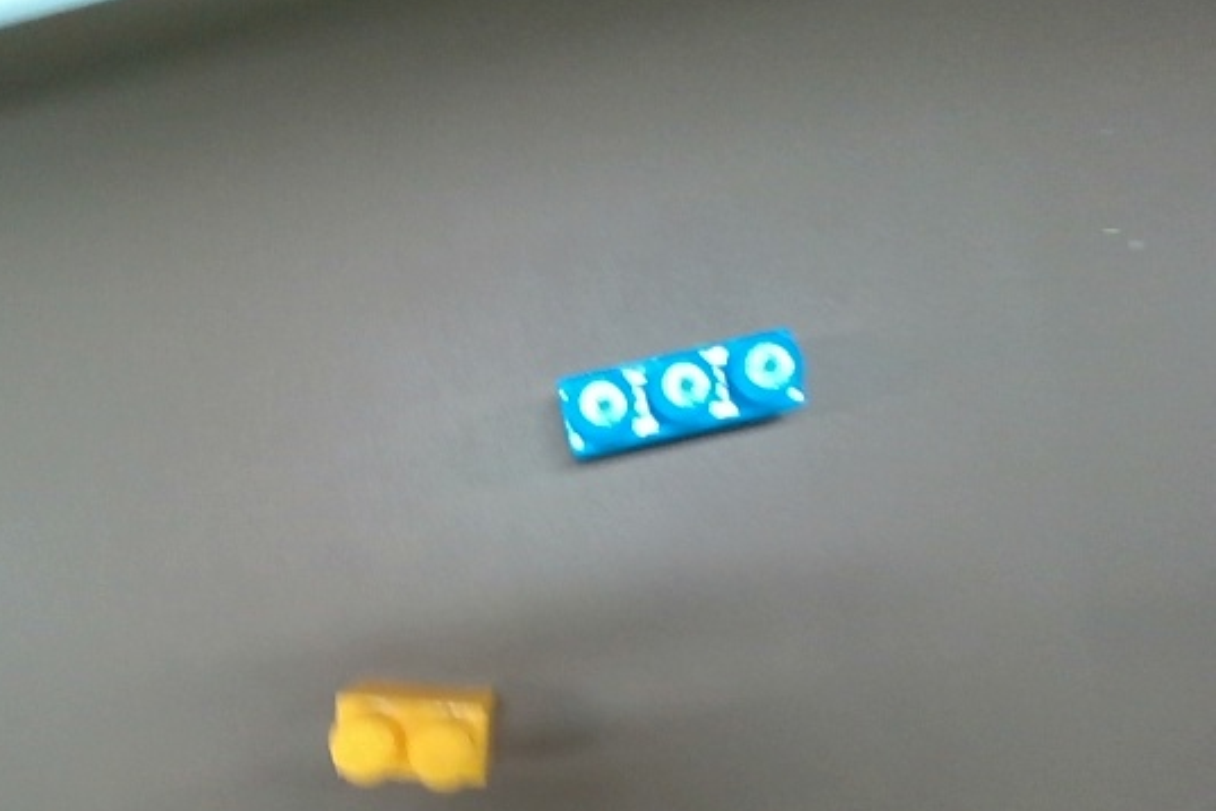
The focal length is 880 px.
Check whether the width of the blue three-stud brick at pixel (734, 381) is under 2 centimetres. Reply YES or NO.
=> NO
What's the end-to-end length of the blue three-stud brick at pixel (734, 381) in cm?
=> around 9 centimetres
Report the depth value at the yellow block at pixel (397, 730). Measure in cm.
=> Estimated at 35 centimetres.
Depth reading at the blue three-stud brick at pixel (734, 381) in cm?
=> The camera is 34 centimetres from the blue three-stud brick at pixel (734, 381).
